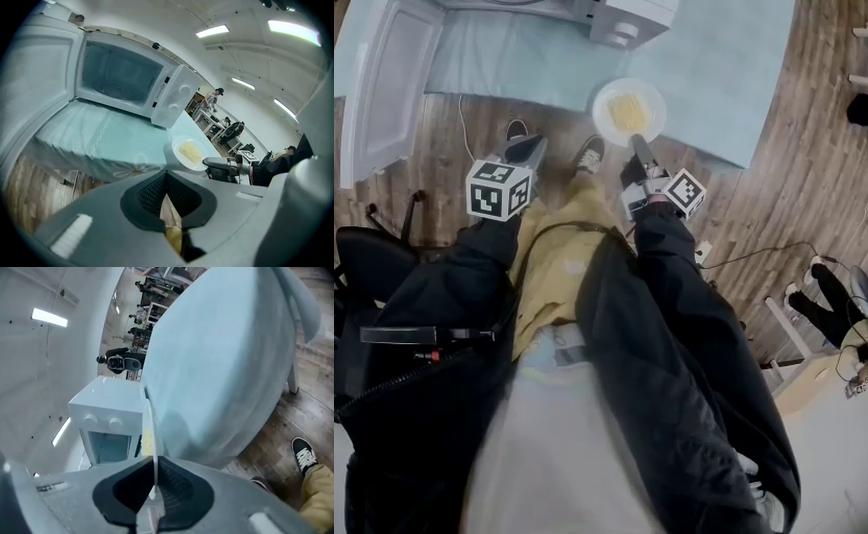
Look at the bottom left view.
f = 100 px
(1) camera to the spot at (131, 390) distance pls
Measure in millimetres. A rough figure will do. Just the number.
Solution: 396
(2) How far away does the spot at (123, 397) sit from the point where this was shot, in millimetres? A rough figure will do. Just the number.
Solution: 322
(3) In terms of distance to the camera, which is greater: the spot at (199, 458) or the spot at (182, 363)?
Solution: spot at (182, 363)
(4) checking depth order, the spot at (126, 355) or the spot at (202, 375) nearer the camera?
Solution: spot at (202, 375)
(5) Checking: how far is the spot at (182, 363) from the spot at (131, 390), in millimetres? A rough figure will do. Just the number.
Solution: 280
(6) Distance of the spot at (196, 383) from the lens, in millimetres? A rough figure will do. Just the number.
Solution: 143
(7) If you stretched a string from the spot at (202, 375) straight to the spot at (126, 355), how long would it be, in millimetres? A rough figure will do. Just the number.
Solution: 2335
